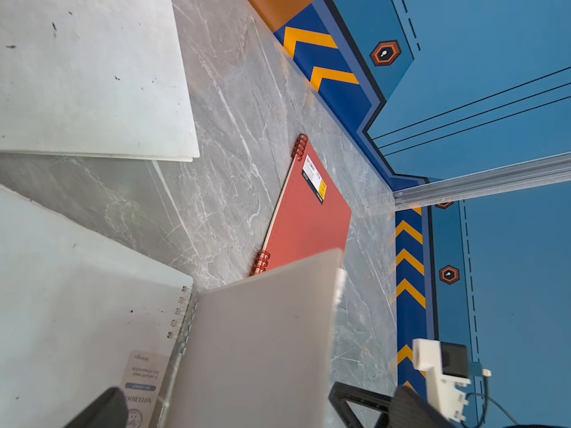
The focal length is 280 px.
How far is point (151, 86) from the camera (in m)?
0.245
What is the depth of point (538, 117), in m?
0.525
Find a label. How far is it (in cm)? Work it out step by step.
Position in the image: (312, 175)
Opposite edges: (304, 162), (324, 196)
Apparent size = √((324 - 304)² + (196 - 162)²) = 39 px
Actual size ≈ 6.5 cm
Depth = focal length × actual size / apparent size = 280 × 6.5 / 39 = 46.7 cm
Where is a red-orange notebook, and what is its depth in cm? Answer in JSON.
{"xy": [309, 225], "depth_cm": 42.2}
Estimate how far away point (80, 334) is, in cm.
19.3
